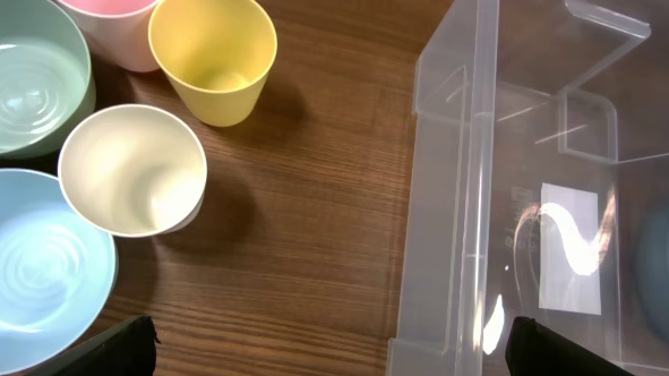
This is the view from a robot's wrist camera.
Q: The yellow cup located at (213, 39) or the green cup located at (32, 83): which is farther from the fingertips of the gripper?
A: The green cup
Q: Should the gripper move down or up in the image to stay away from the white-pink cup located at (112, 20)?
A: Down
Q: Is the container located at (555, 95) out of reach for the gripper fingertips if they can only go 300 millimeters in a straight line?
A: Yes
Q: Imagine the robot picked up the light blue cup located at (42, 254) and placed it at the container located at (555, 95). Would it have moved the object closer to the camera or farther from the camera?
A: Farther
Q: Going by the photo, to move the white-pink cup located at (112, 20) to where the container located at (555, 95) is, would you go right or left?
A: Right
